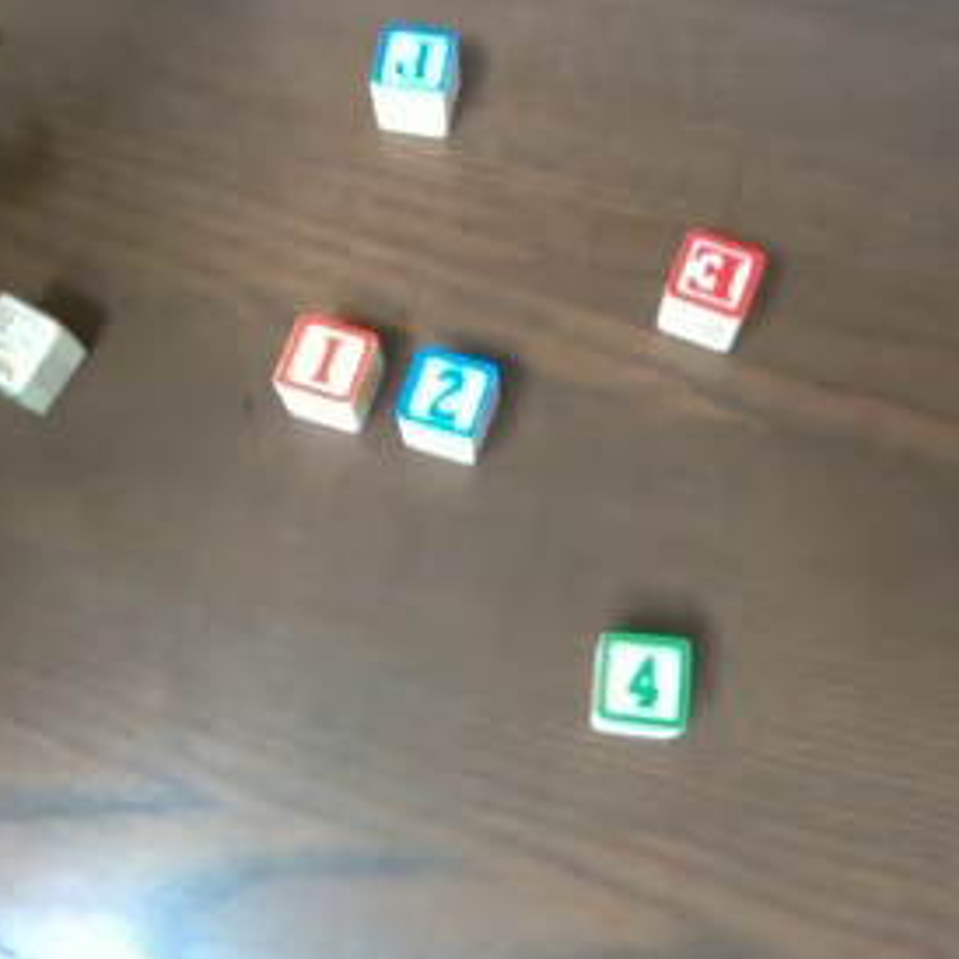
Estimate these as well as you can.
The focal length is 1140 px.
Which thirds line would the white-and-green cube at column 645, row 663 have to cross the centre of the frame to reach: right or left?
left
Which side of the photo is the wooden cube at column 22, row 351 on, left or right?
left
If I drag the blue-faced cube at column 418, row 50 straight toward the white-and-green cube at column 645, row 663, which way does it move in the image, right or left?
right
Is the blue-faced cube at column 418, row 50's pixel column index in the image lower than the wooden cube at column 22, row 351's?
no
